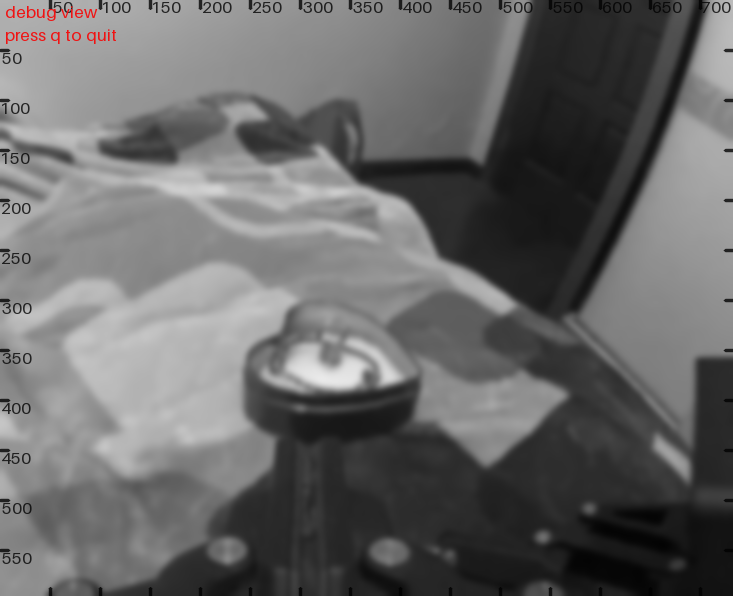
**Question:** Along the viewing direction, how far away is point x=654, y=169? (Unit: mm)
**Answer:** 1064 millimeters

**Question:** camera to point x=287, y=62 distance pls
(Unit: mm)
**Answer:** 1514 millimeters

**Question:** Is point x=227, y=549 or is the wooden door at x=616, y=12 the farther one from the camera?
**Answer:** the wooden door at x=616, y=12

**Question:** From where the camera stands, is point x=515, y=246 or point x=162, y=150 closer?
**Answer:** point x=162, y=150

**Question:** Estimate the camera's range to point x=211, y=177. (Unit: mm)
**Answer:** 689 millimeters

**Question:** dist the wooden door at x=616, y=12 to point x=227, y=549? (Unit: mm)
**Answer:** 2099 millimeters

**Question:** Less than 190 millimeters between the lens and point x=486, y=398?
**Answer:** no

